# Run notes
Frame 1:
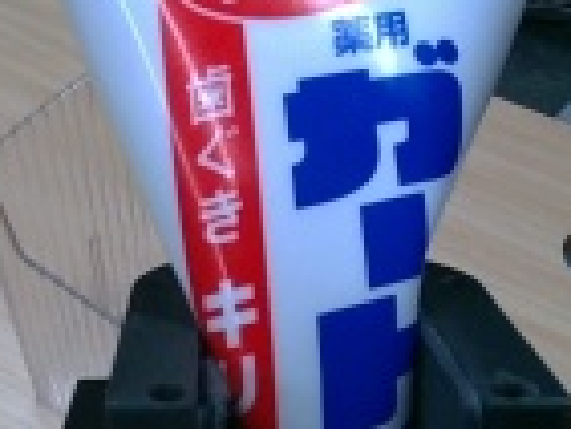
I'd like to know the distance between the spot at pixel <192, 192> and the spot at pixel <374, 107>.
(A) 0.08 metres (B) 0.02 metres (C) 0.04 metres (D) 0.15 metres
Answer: (B) 0.02 metres
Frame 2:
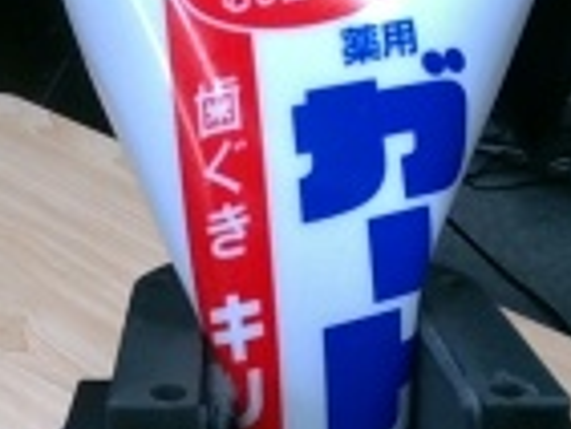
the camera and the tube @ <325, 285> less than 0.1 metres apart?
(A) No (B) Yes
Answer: (B) Yes
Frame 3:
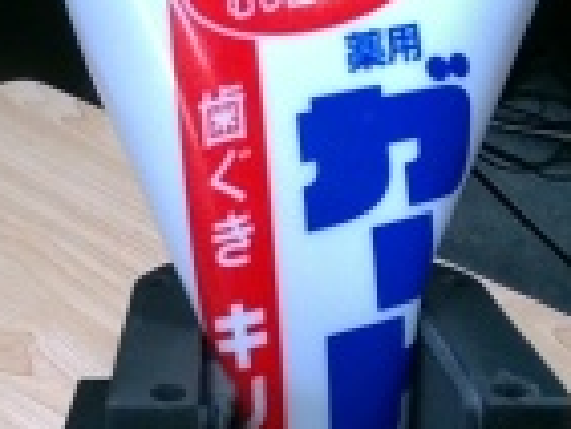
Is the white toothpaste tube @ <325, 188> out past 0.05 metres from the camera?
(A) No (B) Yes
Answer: (B) Yes
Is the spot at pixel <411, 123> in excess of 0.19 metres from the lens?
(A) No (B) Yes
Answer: (A) No
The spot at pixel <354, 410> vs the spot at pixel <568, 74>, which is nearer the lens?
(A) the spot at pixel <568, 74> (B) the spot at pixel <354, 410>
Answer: (B) the spot at pixel <354, 410>
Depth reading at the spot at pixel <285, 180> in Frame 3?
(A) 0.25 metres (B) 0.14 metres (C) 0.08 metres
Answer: (C) 0.08 metres
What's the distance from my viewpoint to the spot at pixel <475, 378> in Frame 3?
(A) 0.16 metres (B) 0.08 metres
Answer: (B) 0.08 metres
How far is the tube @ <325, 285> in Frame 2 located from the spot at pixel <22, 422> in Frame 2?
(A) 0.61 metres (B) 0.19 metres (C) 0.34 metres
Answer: (C) 0.34 metres
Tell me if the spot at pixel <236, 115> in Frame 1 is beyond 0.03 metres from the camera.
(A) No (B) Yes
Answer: (B) Yes
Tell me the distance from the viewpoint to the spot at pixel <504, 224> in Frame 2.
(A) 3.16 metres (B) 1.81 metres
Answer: (B) 1.81 metres
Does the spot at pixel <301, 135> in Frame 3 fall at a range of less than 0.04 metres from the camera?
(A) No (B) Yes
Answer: (A) No
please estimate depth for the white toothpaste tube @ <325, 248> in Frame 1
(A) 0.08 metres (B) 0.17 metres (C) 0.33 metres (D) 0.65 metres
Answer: (A) 0.08 metres
